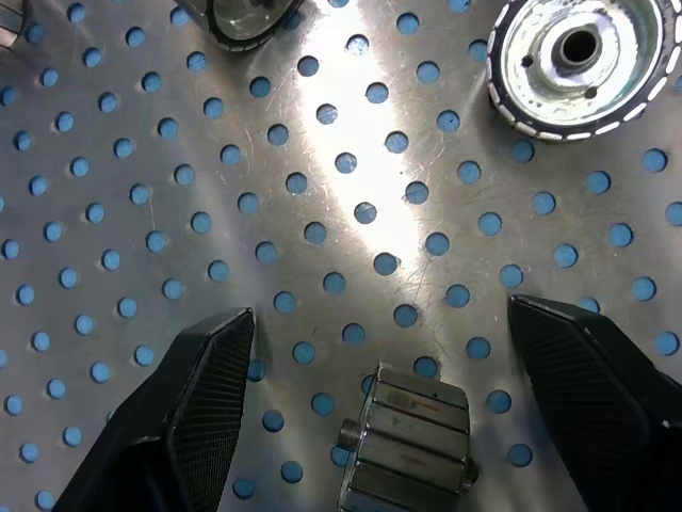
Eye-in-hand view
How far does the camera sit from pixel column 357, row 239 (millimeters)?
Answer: 120 millimeters
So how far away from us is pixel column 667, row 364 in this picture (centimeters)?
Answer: 10.7 centimeters
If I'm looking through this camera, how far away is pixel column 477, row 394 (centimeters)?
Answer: 11.1 centimeters
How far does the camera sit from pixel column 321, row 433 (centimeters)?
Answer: 11.7 centimeters
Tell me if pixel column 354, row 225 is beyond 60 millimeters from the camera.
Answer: Yep
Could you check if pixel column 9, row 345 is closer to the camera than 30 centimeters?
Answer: Yep
